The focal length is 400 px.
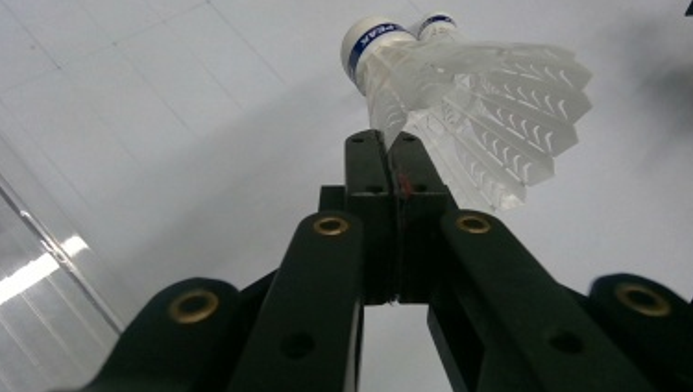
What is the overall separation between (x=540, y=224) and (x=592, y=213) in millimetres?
43

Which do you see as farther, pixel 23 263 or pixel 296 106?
pixel 296 106

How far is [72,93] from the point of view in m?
0.206

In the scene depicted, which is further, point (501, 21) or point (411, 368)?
point (501, 21)

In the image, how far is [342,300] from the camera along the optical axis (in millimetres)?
61

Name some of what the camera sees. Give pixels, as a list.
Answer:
- white feathered shuttlecock (466,106)

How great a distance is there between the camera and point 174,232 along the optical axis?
7.66 inches

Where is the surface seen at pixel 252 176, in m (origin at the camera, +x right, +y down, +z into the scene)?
(-0.049, -0.010, 0.213)

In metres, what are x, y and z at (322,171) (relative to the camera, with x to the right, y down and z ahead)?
(-0.013, -0.014, 0.224)

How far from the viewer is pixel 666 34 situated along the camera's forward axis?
345 millimetres

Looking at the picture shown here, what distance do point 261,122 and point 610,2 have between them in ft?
1.090

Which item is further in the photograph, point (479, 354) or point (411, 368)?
point (411, 368)

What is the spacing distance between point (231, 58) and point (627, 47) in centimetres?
32.1

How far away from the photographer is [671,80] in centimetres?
32.5

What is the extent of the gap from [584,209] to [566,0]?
19.1 cm

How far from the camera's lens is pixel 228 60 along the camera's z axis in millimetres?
234

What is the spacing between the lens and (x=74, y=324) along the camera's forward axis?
0.172m

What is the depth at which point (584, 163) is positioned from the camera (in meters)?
0.272
